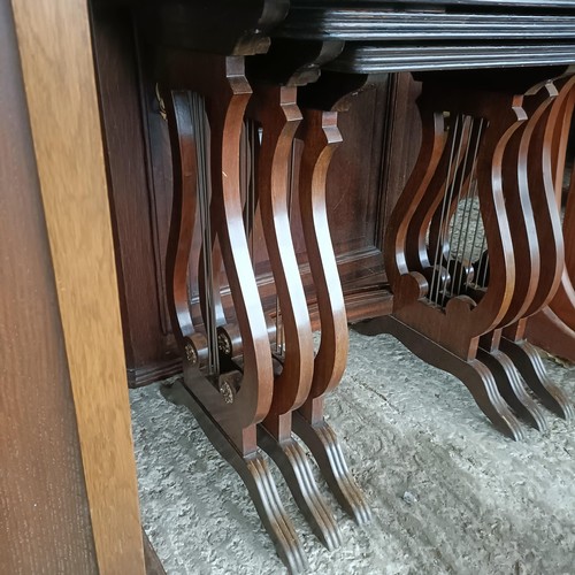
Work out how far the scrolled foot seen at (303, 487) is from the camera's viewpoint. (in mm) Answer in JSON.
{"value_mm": 822}
